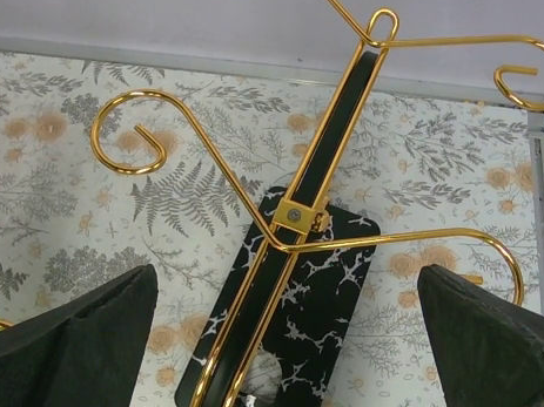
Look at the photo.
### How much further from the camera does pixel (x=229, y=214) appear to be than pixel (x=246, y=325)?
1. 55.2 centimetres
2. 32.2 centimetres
2

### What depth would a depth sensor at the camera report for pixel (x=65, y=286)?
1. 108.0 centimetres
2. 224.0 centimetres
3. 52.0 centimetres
3

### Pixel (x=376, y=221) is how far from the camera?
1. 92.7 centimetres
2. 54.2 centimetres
2

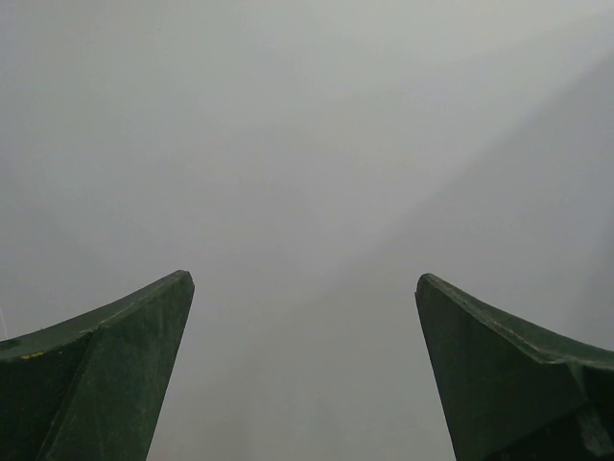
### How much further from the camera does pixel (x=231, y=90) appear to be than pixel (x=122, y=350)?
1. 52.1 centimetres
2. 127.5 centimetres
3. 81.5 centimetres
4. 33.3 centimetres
4

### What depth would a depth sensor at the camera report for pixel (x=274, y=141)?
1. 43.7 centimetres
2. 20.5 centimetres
1

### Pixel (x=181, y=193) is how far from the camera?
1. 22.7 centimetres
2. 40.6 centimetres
2

